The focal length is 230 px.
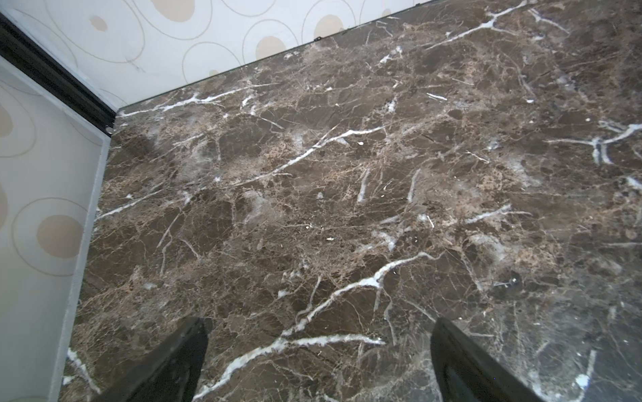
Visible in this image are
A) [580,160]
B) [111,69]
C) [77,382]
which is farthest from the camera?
[111,69]

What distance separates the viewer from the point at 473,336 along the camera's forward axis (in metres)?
0.188

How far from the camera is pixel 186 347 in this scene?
3.17 inches

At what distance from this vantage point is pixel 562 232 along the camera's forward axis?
0.692 feet

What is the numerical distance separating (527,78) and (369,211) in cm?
26.5

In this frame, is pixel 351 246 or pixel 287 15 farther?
pixel 287 15

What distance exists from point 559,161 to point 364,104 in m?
0.218

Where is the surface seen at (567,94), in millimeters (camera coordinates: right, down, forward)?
(292, -118, 272)

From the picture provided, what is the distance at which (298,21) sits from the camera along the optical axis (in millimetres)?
392

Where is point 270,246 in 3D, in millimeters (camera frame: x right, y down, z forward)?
(-54, 46, 244)

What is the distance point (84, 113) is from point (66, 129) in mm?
40

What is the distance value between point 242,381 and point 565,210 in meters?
0.331

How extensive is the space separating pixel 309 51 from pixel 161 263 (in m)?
0.359

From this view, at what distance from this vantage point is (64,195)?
0.323 meters

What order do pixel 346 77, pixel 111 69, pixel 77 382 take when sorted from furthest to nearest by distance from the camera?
pixel 111 69 → pixel 346 77 → pixel 77 382

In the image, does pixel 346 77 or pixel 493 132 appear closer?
pixel 493 132

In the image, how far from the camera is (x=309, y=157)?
28.6 cm

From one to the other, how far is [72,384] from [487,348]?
0.375 metres

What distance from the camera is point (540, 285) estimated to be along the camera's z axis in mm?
196

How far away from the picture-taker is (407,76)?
321 mm

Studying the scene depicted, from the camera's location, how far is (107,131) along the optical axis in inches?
16.16

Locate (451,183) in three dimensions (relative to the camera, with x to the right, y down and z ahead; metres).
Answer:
(0.140, -0.018, 0.246)

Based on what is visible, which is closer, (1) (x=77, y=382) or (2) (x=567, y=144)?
(1) (x=77, y=382)
